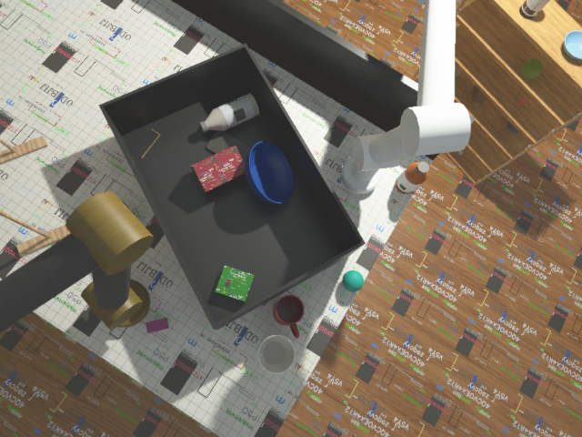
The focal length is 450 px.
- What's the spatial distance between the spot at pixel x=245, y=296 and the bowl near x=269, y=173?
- 34.5 cm
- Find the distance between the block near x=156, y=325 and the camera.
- 111.4 cm
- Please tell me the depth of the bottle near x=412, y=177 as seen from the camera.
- 119.0 cm
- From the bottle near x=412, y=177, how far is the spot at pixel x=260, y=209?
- 41.5 cm
